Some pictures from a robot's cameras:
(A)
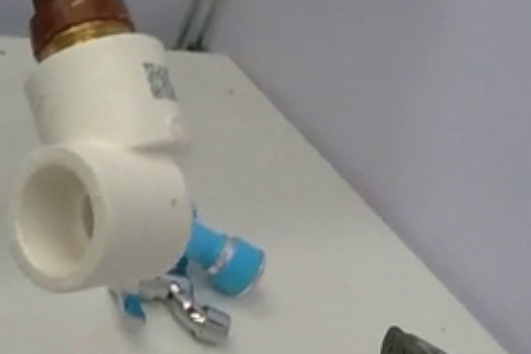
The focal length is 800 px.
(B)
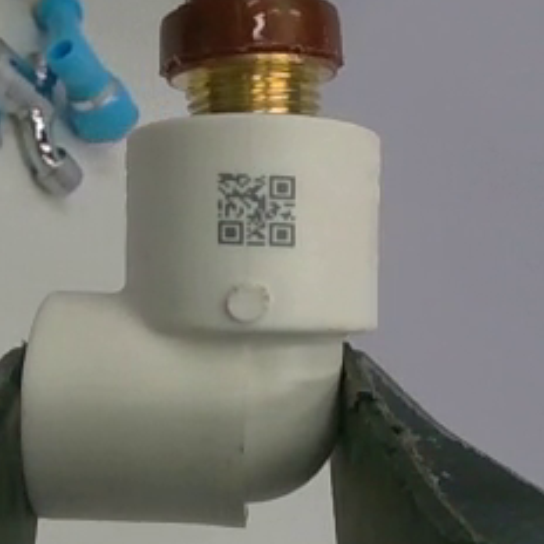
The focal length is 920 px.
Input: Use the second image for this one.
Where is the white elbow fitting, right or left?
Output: left
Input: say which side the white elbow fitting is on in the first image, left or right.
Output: left
